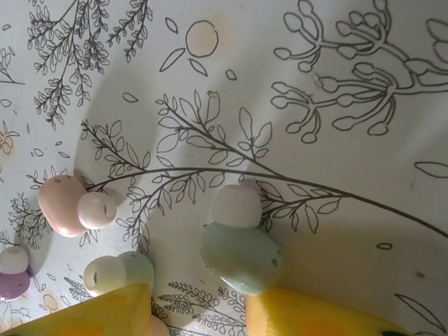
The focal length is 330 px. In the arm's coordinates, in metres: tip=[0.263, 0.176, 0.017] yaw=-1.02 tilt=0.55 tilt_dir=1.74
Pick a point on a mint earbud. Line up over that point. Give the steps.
Mint earbud: pixel (239, 257)
Where the gripper would land: (210, 286)
Offset right in the image ≈ 0.014 m
Offset up in the image ≈ 0.019 m
Image right, in the arm's axes = (cos(yaw), sin(yaw)) = (cos(-1.02), sin(-1.02)) = (0.523, -0.852)
Image up, in the arm's axes = (-sin(yaw), cos(yaw)) = (0.852, 0.523)
Move = offset right · image right + offset up · image up = 0.014 · (0.523, -0.852) + 0.019 · (0.852, 0.523) = (0.024, -0.002) m
New position = tip + move = (0.263, 0.176) + (0.024, -0.002) = (0.287, 0.174) m
Length of the move = √(0.024² + (-0.002)²) = 0.024 m
Lined up already (within 0.02 m)? 0.024 ≥ 0.02, so no
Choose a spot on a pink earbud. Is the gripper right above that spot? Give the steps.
Pink earbud: pixel (62, 204)
Where the gripper would land: (210, 286)
Offset right in the image ≈ -0.046 m
Offset up in the image ≈ 0.023 m
Image right, in the arm's axes = (cos(yaw), sin(yaw)) = (cos(-1.02), sin(-1.02)) = (0.523, -0.852)
Image up, in the arm's axes = (-sin(yaw), cos(yaw)) = (0.852, 0.523)
Move = offset right · image right + offset up · image up = -0.046 · (0.523, -0.852) + 0.023 · (0.852, 0.523) = (-0.004, 0.051) m
New position = tip + move = (0.263, 0.176) + (-0.004, 0.051) = (0.259, 0.227) m
Length of the move = √((-0.004)² + 0.051²) = 0.051 m
Lined up (within 0.02 m)? 0.051 ≥ 0.02, so no
